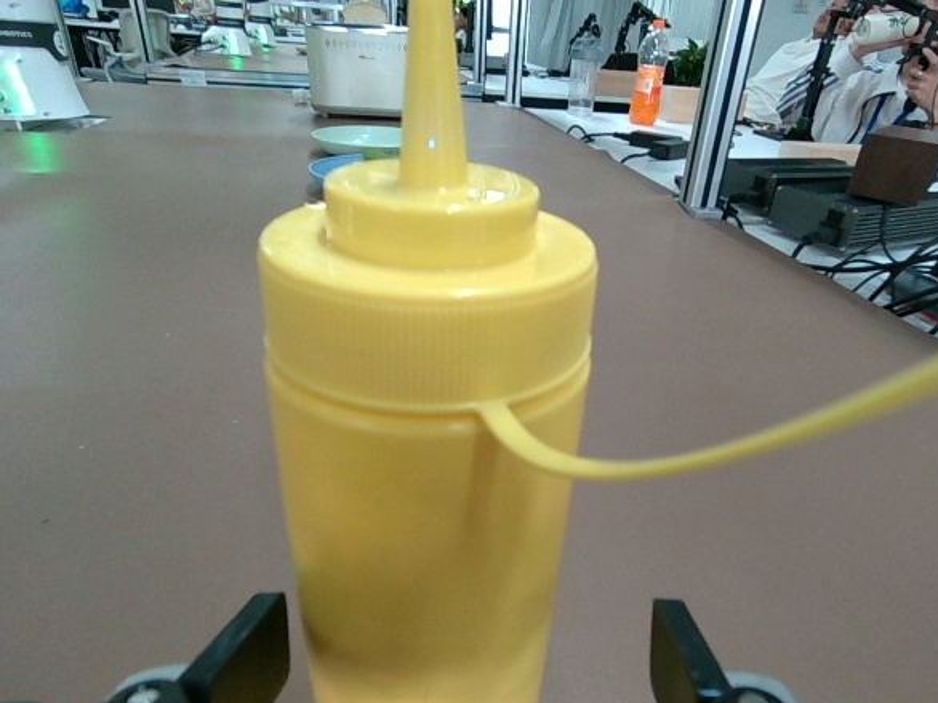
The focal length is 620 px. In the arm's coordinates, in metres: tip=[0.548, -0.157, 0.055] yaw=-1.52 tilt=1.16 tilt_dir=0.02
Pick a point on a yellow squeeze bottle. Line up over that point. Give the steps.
Yellow squeeze bottle: pixel (424, 300)
Spot straight below the gripper: (475, 612)
Error right in the image ≈ -0.008 m
Error up in the image ≈ -0.028 m, after correcting for the viewing angle (in raw pixels, the point is above the landing spot)
Image right, in the arm's axes = (cos(yaw), sin(yaw)) = (cos(-1.52), sin(-1.52)) = (0.051, -0.999)
Image up, in the arm's axes = (-sin(yaw), cos(yaw)) = (0.999, 0.051)
Move = error right × image right + error up × image up = -0.008 × (0.051, -0.999) + (-0.028) × (0.999, 0.051) = (-0.028, 0.007) m
Target = tip + move = (0.548, -0.157) + (-0.028, 0.007) = (0.520, -0.150) m
Length of the move = √((-0.028)² + 0.007²) = 0.029 m
Already lined up (within 0.02 m)? 0.029 ≥ 0.02, so no
